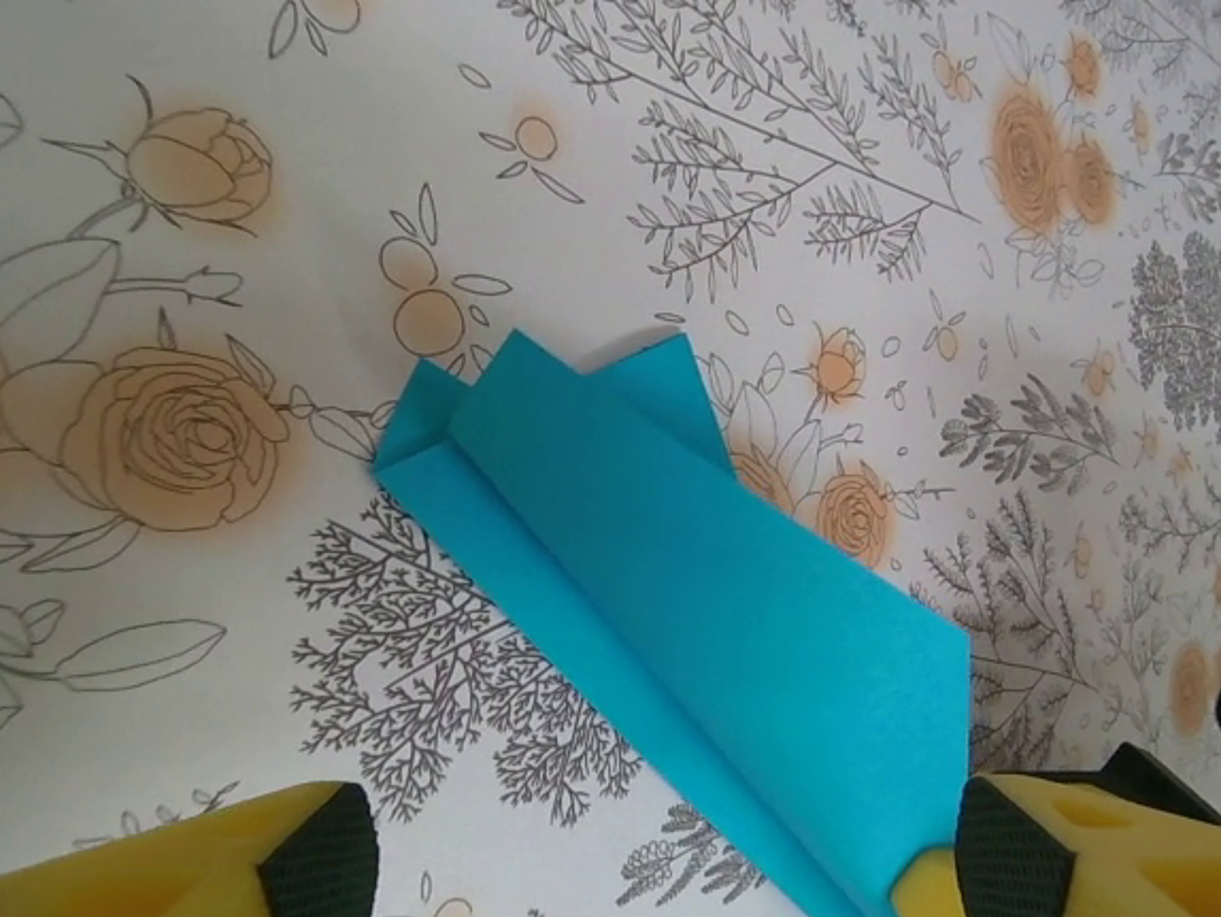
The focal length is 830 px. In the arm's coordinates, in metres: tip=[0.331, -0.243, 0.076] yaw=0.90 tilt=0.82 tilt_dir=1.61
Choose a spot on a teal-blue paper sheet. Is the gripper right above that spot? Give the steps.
Teal-blue paper sheet: at (828, 775)
Going straight down, the gripper lands at: (441, 728)
Offset right in the picture ≈ 0.065 m
Offset up in the picture ≈ -0.015 m
Picture right, in the arm's axes = (cos(yaw), sin(yaw)) = (cos(0.90), sin(0.90)) = (0.622, 0.783)
Picture up, in the arm's axes = (-sin(yaw), cos(yaw)) = (-0.783, 0.622)
Move = offset right * picture right + offset up * picture up = 0.065 * (0.622, 0.783) + (-0.015) * (-0.783, 0.622) = (0.052, 0.042) m
New position = tip + move = (0.331, -0.243) + (0.052, 0.042) = (0.383, -0.201) m
Distance to move = sqrt(0.052^2 + 0.042^2) = 0.067 m
Lined up (within 0.02 m)? 0.067 >= 0.02, so no
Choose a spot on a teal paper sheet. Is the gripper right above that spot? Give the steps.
Teal paper sheet: at (437, 484)
Going straight down, the gripper lands at: (441, 728)
Offset right in the picture ≈ -0.003 m
Offset up in the picture ≈ 0.041 m
Picture right, in the arm's axes = (cos(yaw), sin(yaw)) = (cos(0.90), sin(0.90)) = (0.622, 0.783)
Picture up, in the arm's axes = (-sin(yaw), cos(yaw)) = (-0.783, 0.622)
Move = offset right * picture right + offset up * picture up = -0.003 * (0.622, 0.783) + 0.041 * (-0.783, 0.622) = (-0.034, 0.023) m
New position = tip + move = (0.331, -0.243) + (-0.034, 0.023) = (0.297, -0.220) m
Distance to move = sqrt((-0.034)^2 + 0.023^2) = 0.041 m
Lined up (within 0.02 m)? 0.041 >= 0.02, so no
